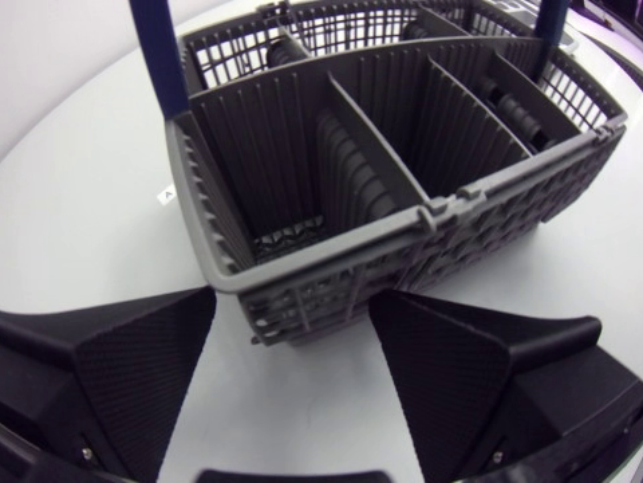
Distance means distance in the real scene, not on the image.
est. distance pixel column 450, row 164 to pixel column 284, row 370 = 5.7 inches
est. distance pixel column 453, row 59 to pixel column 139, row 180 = 10.1 inches
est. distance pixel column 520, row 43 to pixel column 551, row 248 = 5.9 inches
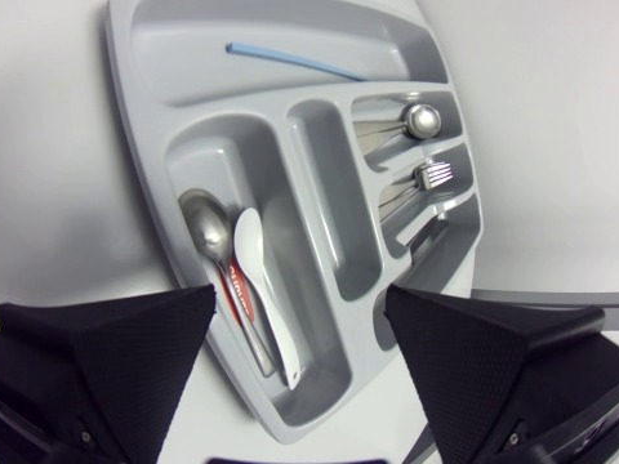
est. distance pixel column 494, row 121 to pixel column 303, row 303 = 22.5 inches
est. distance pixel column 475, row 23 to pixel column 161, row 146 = 23.7 inches
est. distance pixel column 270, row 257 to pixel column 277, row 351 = 2.6 inches
